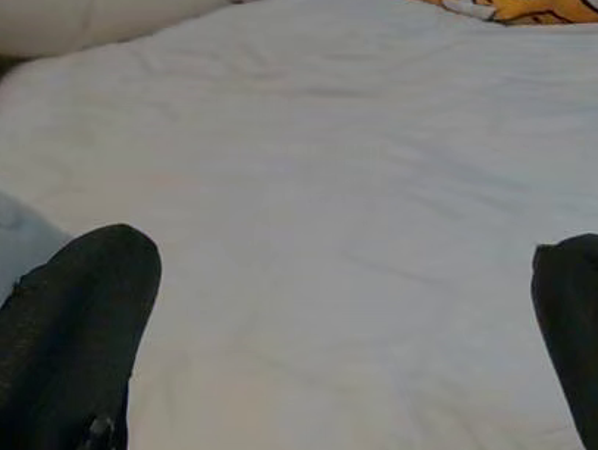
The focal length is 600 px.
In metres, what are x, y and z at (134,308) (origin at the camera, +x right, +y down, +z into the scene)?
(-0.025, 0.013, 0.093)

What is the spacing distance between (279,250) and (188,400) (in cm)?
15.1

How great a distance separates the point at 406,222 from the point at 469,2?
54.1 centimetres

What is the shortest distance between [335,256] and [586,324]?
366 millimetres

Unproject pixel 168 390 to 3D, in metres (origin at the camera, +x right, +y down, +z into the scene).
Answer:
(-0.078, 0.099, 0.362)

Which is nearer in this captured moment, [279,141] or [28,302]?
[28,302]

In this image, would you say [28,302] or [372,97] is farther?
[372,97]

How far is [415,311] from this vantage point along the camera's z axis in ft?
1.27

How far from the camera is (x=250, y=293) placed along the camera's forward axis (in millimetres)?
430

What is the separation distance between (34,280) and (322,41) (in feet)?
2.76

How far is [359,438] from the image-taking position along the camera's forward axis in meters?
0.32

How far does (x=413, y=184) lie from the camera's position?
0.52 m

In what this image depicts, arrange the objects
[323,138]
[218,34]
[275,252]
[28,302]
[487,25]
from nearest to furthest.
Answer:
[28,302] → [275,252] → [323,138] → [487,25] → [218,34]

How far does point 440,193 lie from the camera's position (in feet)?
1.63

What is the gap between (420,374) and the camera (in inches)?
13.57

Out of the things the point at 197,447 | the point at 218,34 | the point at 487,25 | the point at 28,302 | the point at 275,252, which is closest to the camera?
the point at 28,302

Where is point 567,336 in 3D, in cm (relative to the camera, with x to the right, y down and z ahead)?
(4.1, 1.7, 9.1)

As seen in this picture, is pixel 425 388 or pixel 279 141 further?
pixel 279 141

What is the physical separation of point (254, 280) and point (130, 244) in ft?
1.15

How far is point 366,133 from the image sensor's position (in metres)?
0.61

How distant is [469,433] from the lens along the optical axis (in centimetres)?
31.0

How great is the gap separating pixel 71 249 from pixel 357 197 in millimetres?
435

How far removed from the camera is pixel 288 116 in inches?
26.99
